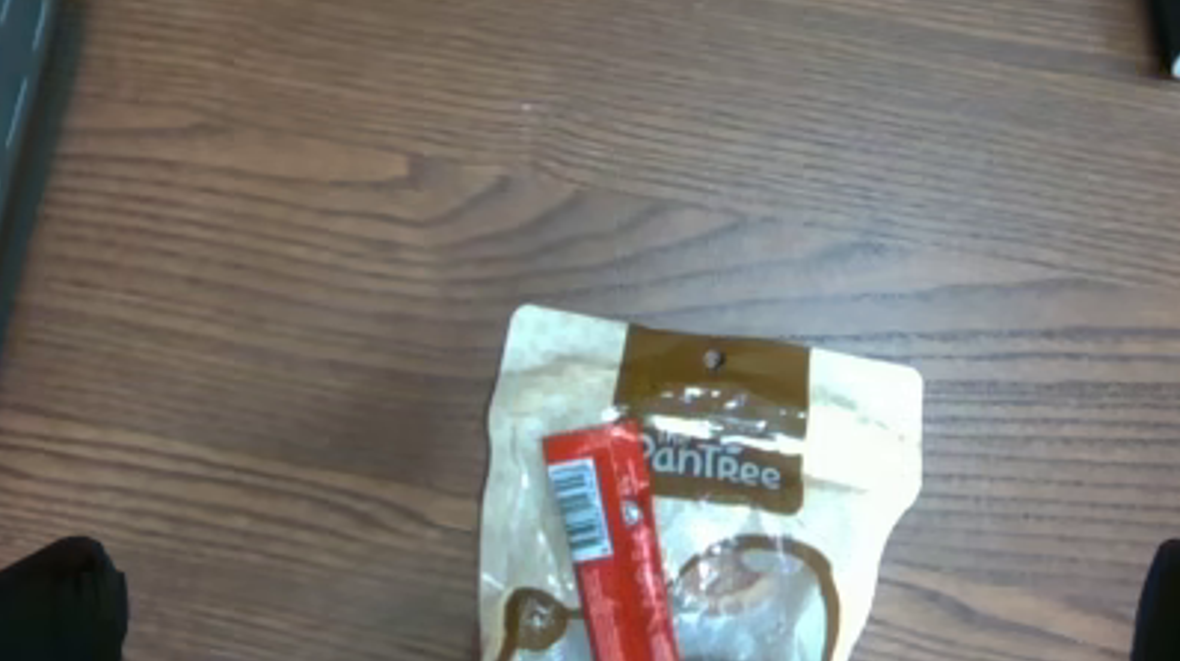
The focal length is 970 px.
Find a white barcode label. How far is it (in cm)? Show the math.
Pixel: (570, 475)
Edges: (569, 460), (591, 559)
Apparent span = sqrt((591 - 569)^2 + (559 - 460)^2) = 101 px
Physical span ≈ 3.3 cm
Depth = focal length * physical span / apparent span = 970 * 3.3 / 101 = 31.7 cm
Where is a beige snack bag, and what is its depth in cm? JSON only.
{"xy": [781, 425], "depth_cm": 34.6}
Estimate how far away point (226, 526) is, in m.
0.353
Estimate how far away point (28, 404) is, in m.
0.360
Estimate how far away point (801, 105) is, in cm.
38.4
